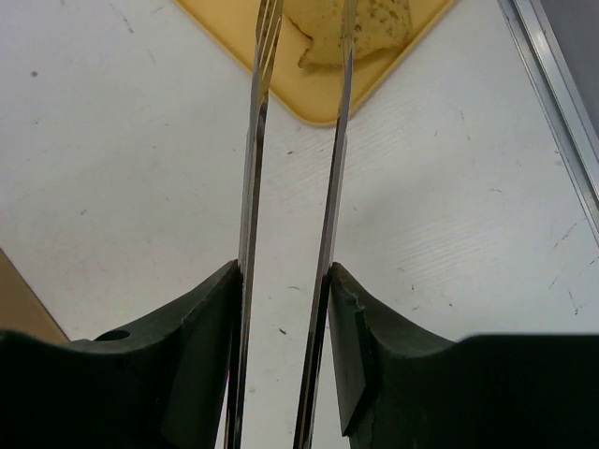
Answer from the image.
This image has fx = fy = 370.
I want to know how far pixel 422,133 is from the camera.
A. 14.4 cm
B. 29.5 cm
B
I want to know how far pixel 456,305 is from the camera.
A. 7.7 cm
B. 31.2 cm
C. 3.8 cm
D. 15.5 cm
B
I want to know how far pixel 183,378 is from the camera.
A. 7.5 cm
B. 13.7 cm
A
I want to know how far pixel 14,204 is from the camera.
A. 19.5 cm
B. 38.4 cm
B
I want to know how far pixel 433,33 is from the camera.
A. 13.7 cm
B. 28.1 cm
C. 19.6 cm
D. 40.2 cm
B
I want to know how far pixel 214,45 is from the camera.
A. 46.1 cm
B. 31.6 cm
B
